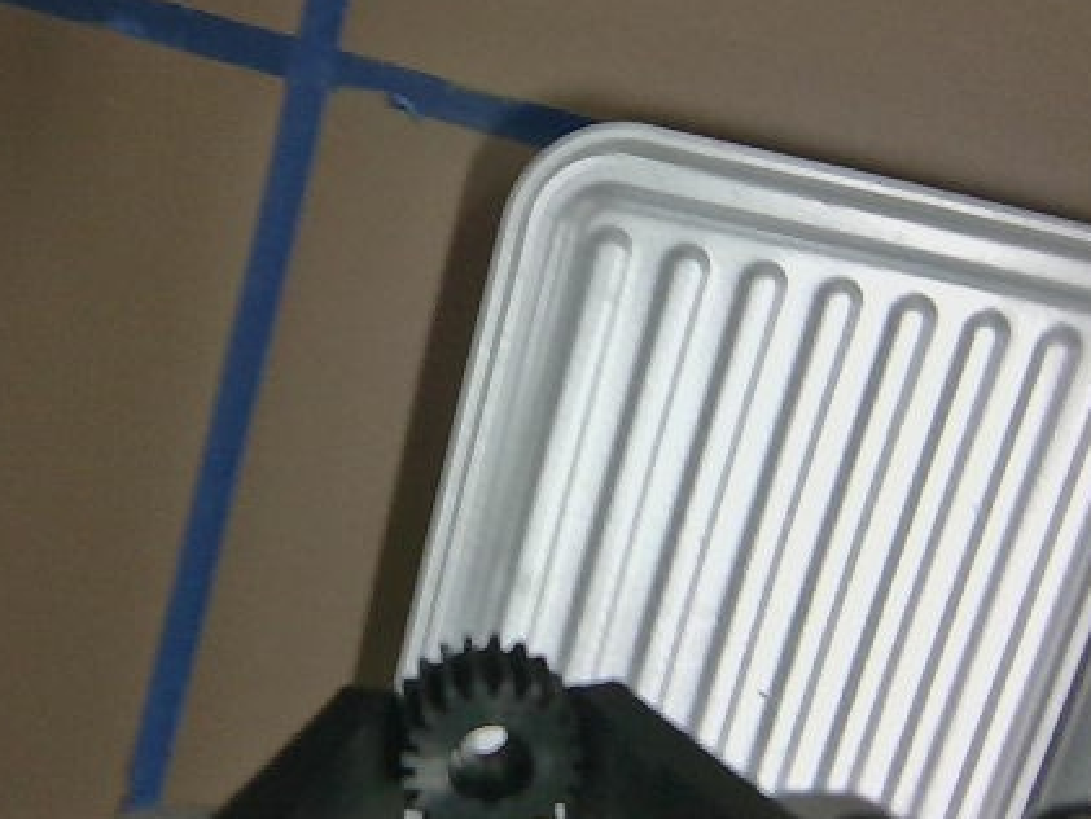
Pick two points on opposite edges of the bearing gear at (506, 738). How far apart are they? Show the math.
Real size ≈ 2.0 cm
Edges: (406, 749), (576, 732)
Size in the image = √((576 − 406)² + (749 − 732)²) = 171 px
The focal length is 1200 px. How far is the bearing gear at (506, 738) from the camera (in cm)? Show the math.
Depth = focal length × real size / size in the image = 1200 × 2.0 / 171 = 14.0 cm
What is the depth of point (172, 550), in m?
0.305
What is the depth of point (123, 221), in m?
0.285
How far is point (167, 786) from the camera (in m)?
0.320
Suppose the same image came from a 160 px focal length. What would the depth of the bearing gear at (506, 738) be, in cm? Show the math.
Depth = focal length × real size / size in the image = 160 × 2.0 / 171 = 1.9 cm
